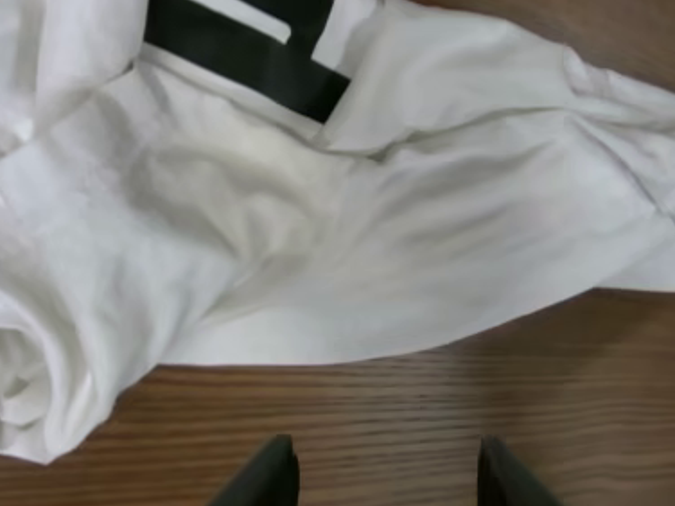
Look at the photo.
> Which is at less depth: the surface at (385, 347) or the surface at (473, 65)? Reply in plain English.
Going with the surface at (473, 65).
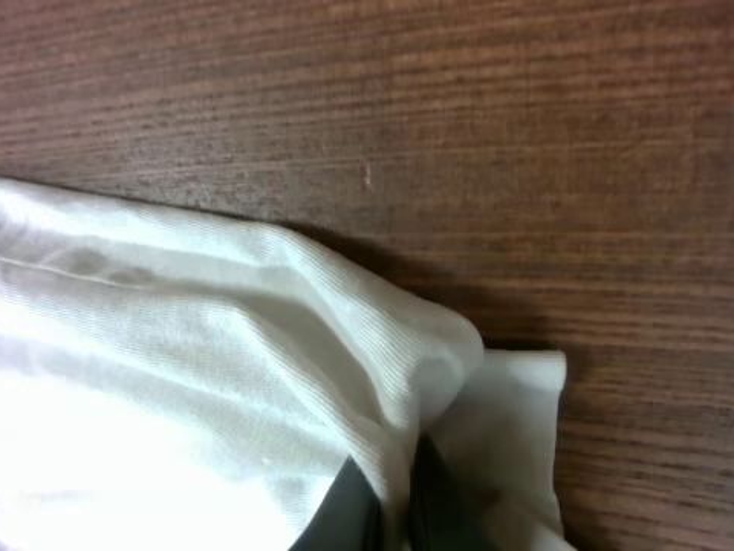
> Which is at less depth: the surface at (178, 213) or the surface at (379, 297)? Reply in plain English.
Going with the surface at (379, 297).
